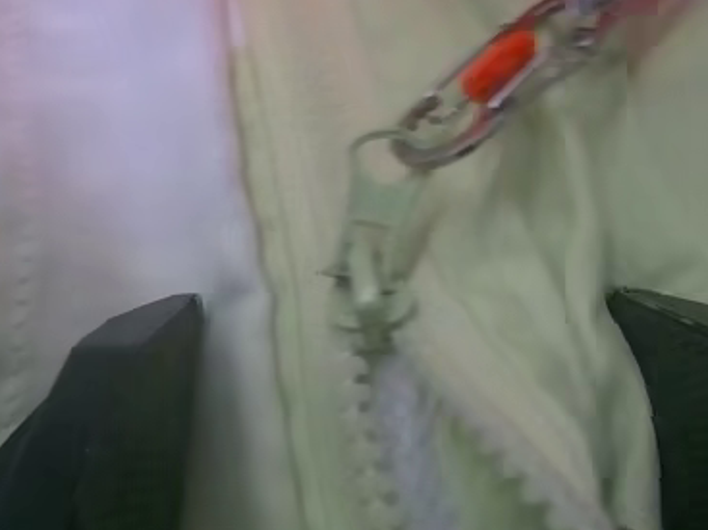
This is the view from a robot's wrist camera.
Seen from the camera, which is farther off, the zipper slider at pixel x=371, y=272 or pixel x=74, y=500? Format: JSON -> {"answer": "zipper slider at pixel x=371, y=272"}
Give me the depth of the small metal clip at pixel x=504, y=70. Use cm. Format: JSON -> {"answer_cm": 10.3}
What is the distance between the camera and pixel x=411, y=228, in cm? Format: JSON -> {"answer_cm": 10.1}
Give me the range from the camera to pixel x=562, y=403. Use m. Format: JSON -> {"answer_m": 0.088}
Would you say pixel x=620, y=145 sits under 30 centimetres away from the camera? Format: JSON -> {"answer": true}
